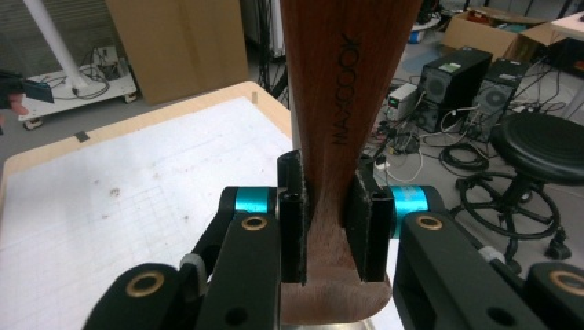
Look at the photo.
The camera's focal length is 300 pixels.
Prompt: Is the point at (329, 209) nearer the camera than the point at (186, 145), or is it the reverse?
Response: Of the point at (329, 209) and the point at (186, 145), the shallower in depth is the point at (329, 209).

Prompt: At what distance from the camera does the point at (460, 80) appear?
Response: The point at (460, 80) is at a depth of 148.0 centimetres.

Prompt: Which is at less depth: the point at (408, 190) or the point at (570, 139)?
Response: Weighing the point at (408, 190) against the point at (570, 139) for camera distance, the nearer is the point at (408, 190).

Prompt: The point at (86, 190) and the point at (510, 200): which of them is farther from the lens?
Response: From the camera's viewpoint, the farther of the point at (86, 190) and the point at (510, 200) is the point at (510, 200).

